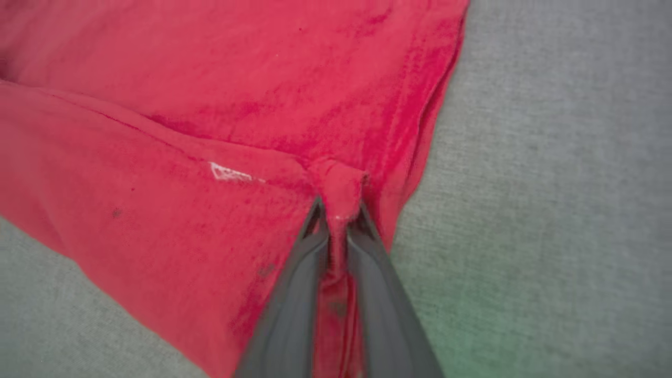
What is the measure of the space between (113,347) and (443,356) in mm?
140

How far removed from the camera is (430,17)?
4.65 inches

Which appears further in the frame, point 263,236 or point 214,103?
point 214,103

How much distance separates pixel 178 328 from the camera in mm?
99

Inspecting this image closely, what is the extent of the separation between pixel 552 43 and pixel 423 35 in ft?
0.18

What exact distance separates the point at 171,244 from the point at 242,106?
0.07 m

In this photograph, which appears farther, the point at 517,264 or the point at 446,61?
the point at 446,61

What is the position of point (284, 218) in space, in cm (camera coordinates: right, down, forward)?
(-1.9, 1.3, 10.1)

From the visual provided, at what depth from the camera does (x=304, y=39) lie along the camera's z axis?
0.13 meters

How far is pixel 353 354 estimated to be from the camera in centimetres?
8.6

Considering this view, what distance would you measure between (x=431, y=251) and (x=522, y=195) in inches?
1.56

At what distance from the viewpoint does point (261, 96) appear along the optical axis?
120mm

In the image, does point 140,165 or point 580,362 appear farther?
point 140,165

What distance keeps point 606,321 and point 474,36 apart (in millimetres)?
122

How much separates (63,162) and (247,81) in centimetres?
10.7

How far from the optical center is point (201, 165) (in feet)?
0.38

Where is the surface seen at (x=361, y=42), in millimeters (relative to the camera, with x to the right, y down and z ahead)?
(13, -67, 120)

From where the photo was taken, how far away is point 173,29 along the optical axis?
14.7 centimetres

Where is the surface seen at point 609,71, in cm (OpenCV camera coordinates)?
(11.6, -4.7, 10.1)

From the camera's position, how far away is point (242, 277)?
0.322 ft

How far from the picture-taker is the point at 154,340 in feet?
0.35
